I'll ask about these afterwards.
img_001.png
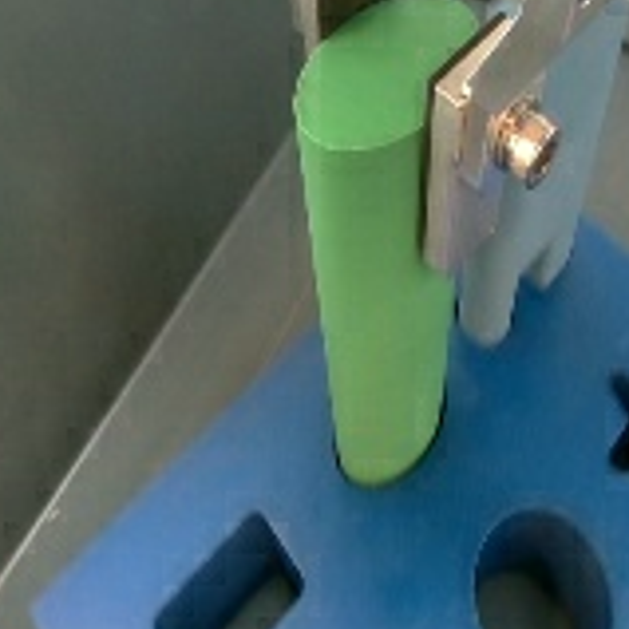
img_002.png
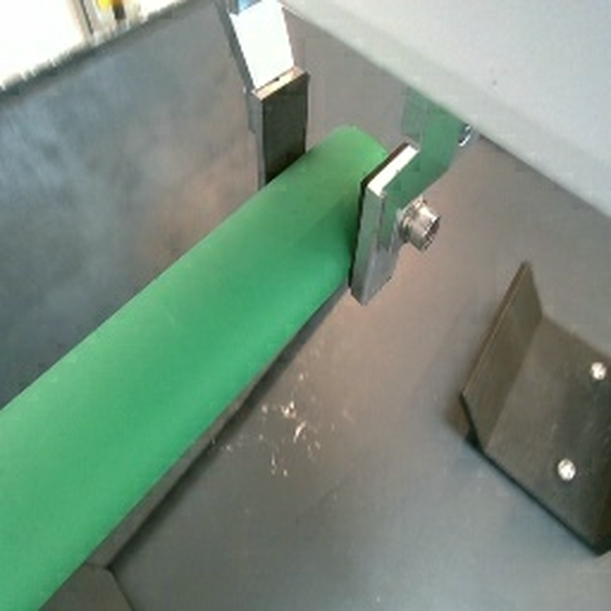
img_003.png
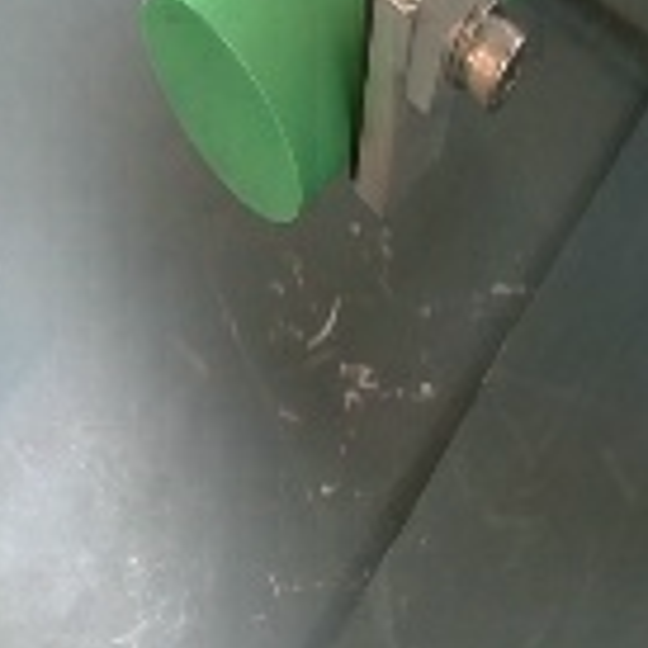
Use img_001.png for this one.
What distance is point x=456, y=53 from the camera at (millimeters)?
~118 mm
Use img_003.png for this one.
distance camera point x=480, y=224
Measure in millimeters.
~225 mm
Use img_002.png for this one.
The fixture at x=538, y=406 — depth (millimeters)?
~274 mm
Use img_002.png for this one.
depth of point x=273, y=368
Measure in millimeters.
~303 mm
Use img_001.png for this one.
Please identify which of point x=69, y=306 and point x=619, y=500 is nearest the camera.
point x=619, y=500
